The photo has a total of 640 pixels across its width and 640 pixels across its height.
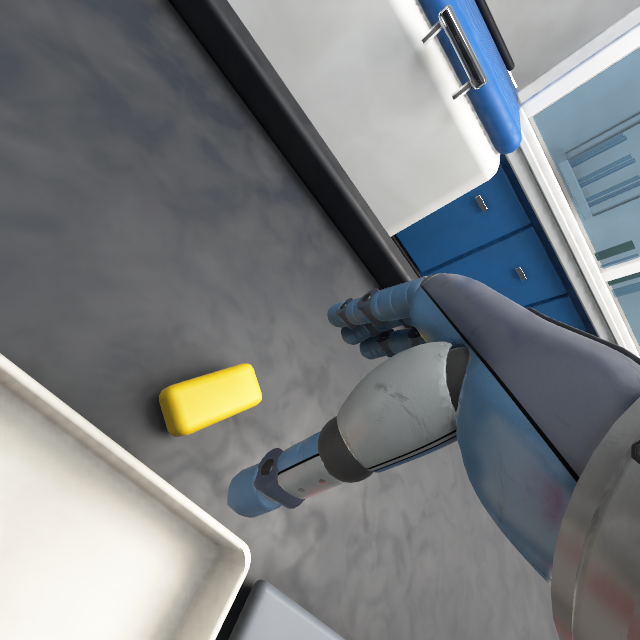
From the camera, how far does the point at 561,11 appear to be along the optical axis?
213.8cm

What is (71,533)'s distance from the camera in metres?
0.150

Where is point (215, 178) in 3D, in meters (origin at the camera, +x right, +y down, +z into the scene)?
(-0.090, -0.121, 0.278)

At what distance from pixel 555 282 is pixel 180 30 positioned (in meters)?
2.317

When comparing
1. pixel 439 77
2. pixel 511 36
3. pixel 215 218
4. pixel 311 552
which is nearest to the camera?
pixel 311 552

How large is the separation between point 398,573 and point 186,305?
287 millimetres

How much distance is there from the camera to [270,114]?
326 mm

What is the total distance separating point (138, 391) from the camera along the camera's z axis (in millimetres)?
189

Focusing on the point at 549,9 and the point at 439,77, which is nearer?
the point at 439,77

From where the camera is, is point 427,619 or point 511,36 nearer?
point 427,619

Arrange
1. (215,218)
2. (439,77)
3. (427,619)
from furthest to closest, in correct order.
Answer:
(439,77) → (427,619) → (215,218)

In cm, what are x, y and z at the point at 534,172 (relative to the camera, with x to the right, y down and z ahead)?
(108.4, -74.5, 164.1)

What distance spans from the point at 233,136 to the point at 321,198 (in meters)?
0.106

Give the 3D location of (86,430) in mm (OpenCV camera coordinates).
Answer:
(-100, 47, 140)

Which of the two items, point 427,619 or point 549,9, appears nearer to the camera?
point 427,619

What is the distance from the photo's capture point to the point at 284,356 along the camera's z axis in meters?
0.270

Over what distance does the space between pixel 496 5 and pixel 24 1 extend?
10.333 ft

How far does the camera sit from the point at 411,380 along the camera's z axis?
77 mm

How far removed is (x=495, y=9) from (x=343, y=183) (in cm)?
301.2

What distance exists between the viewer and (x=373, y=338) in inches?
7.33

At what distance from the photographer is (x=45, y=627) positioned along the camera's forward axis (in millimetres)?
136

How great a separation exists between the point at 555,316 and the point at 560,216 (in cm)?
72.4

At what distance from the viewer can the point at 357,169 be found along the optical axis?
1393mm
